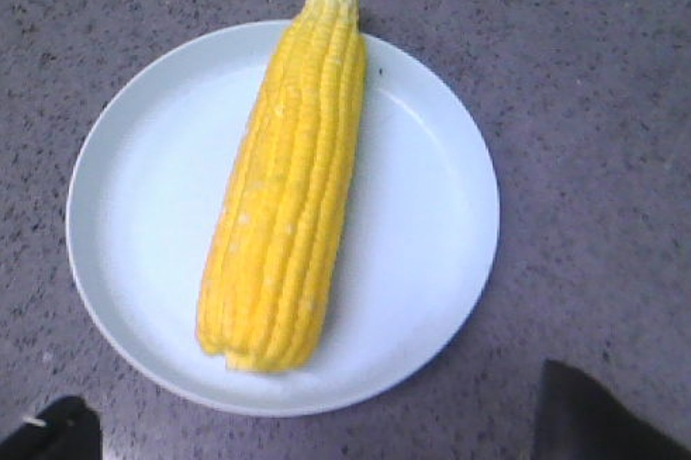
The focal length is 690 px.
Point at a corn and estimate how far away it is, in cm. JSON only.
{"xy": [283, 200], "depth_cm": 26.8}
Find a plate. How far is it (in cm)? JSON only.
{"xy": [138, 200], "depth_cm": 31.8}
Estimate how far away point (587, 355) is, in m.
0.295
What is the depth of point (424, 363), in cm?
27.4
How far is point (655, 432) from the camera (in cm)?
9.5
